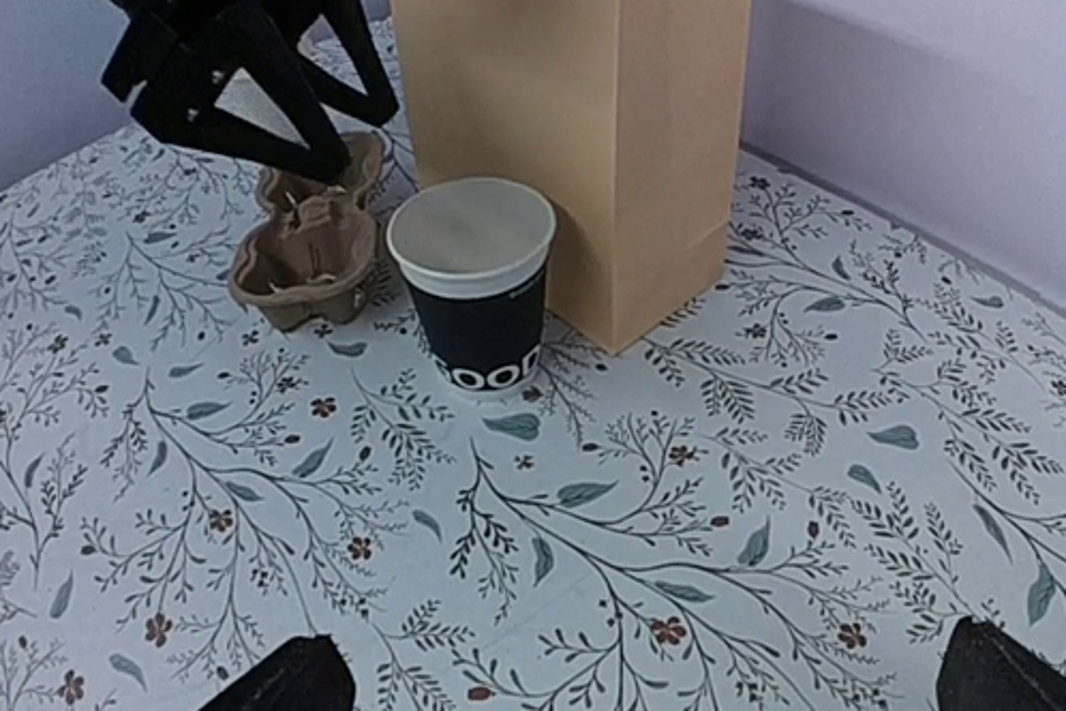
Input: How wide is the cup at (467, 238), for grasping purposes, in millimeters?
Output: 69 mm.
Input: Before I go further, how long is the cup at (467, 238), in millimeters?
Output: 124 mm.
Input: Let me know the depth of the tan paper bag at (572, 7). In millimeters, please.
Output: 324 mm.
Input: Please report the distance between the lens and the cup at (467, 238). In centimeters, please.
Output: 39.8 cm.
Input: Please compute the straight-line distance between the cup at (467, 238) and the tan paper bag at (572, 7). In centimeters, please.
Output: 14.2 cm.
